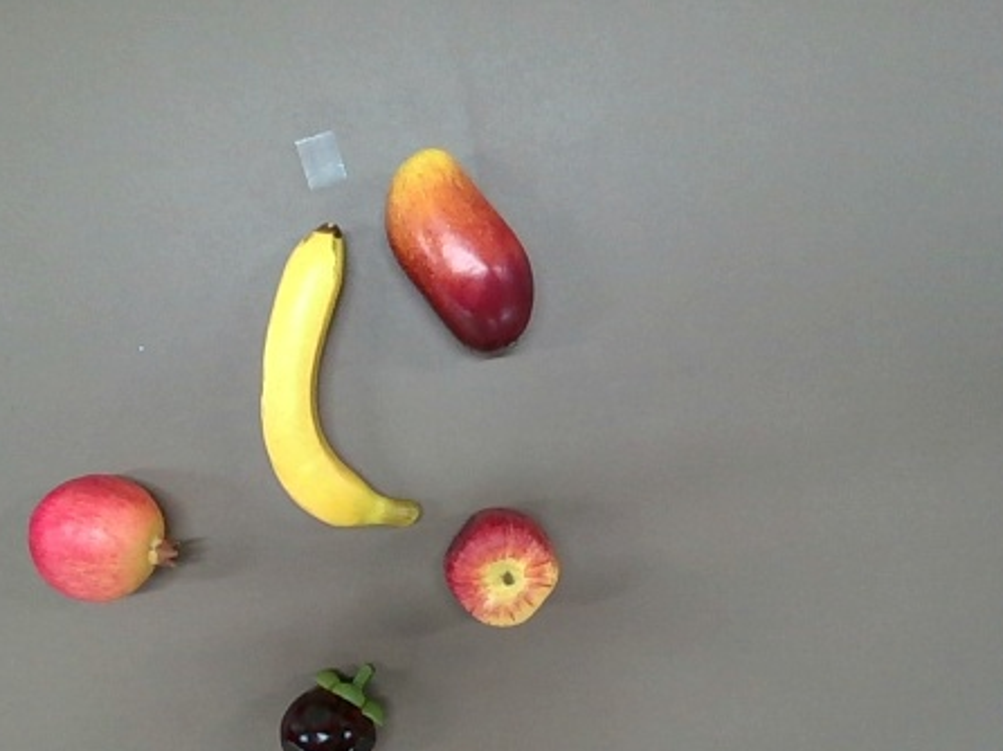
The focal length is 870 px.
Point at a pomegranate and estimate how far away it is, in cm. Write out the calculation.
Location: (97, 529)
Edge pixels: (37, 568), (158, 507)
Span in pixels = √((158 − 37)² + (568 − 507)²) = 136 px
True span ≈ 7.7 cm
Distance from the camera = focal length × true span / span in pixels = 870 × 7.7 / 136 = 49.3 cm
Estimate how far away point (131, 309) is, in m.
0.546
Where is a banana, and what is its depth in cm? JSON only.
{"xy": [318, 480], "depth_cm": 53.6}
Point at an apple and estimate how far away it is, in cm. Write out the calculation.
Location: (502, 565)
Edge pixels: (461, 605), (539, 527)
Span in pixels = √((539 − 461)² + (605 − 527)²) = 110 px
True span ≈ 6.5 cm
Distance from the camera = focal length × true span / span in pixels = 870 × 6.5 / 110 = 51.4 cm
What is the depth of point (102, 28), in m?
0.515
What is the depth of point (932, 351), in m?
0.547
